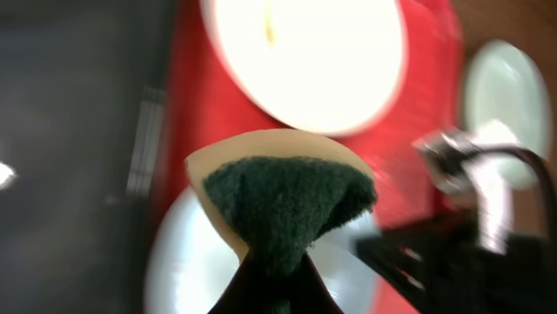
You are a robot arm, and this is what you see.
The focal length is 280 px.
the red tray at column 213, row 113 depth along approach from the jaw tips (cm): 12.8
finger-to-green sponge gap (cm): 3.4
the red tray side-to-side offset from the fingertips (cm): left: 4.7
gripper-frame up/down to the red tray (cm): up: 1.0
